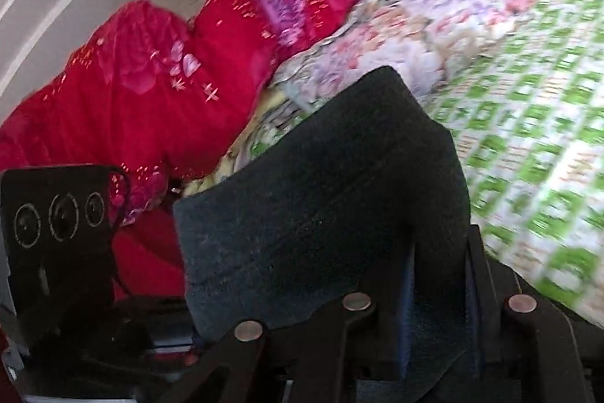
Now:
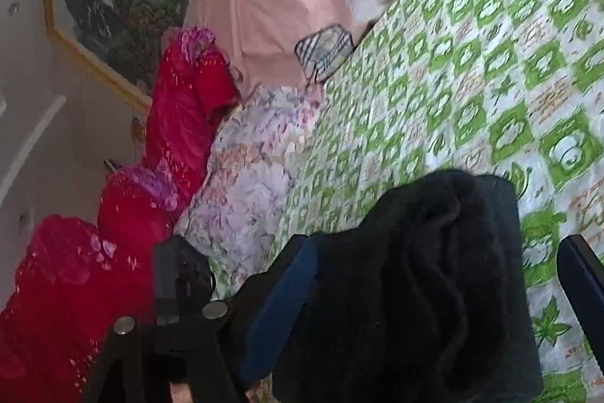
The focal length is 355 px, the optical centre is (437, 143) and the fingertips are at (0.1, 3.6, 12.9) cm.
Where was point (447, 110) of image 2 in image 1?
out of view
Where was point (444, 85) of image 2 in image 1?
out of view
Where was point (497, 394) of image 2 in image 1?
out of view
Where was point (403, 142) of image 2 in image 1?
out of view
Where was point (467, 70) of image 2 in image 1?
out of view
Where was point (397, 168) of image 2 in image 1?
out of view
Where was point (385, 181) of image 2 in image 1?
[595, 209]
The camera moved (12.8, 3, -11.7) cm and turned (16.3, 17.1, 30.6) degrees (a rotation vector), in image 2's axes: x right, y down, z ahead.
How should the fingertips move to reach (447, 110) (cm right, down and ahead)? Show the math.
In image 1: out of view, so can't triangulate
Depth by eye ≈ 33.7 cm
Right of the camera = (x - centre x) * depth / focal length = (447 - 437) * 33.7 / 355 = 0.9 cm
Down from the camera = (y - centre y) * depth / focal length = (110 - 143) * 33.7 / 355 = -3.1 cm
Offset = (right, down, depth) - fingertips = (0.9, -3.1, 33.7) - (0.1, 3.6, 12.9) = (0.8, -6.7, 20.8) cm
Between the fingers? no
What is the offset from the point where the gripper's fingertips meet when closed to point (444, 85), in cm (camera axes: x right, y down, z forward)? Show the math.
In image 1: out of view, so can't triangulate
Depth by eye ≈ 36.6 cm
Right of the camera = (x - centre x) * depth / focal length = (444 - 437) * 36.6 / 355 = 0.7 cm
Down from the camera = (y - centre y) * depth / focal length = (85 - 143) * 36.6 / 355 = -6.0 cm
Offset = (right, down, depth) - fingertips = (0.7, -6.0, 36.6) - (0.1, 3.6, 12.9) = (0.6, -9.6, 23.7) cm
Between the fingers? no
